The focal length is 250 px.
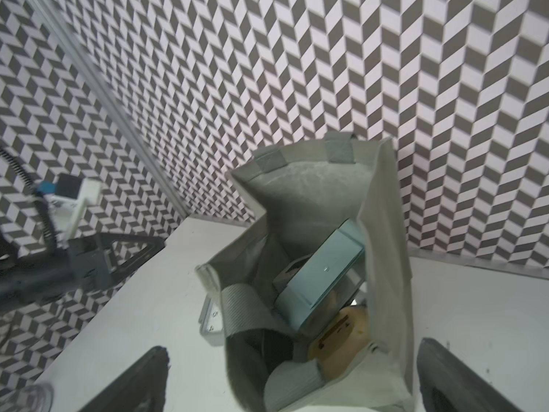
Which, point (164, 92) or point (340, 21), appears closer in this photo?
point (340, 21)

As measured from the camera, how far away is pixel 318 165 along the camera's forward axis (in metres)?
0.35

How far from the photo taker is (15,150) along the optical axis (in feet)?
1.76

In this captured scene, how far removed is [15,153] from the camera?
21.17 inches

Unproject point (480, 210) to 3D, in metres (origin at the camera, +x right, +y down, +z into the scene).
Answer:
(0.351, 0.008, 0.421)

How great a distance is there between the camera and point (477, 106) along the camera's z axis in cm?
33.6

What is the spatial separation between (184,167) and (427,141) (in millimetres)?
617

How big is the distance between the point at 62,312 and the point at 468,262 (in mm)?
942

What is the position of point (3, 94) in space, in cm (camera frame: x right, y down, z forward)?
(-56.3, -21.5, 51.4)

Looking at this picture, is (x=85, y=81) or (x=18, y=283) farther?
(x=85, y=81)

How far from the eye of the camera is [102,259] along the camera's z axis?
0.29 m

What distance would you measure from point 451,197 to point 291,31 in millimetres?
368

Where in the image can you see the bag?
(387, 253)

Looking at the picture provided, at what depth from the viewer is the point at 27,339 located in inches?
22.24

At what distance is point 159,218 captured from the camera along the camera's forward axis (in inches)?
34.19

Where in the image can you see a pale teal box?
(322, 272)

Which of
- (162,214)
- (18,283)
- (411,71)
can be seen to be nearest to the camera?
(18,283)

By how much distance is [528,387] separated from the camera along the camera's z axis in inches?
12.97

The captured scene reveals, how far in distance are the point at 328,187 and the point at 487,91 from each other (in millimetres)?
227
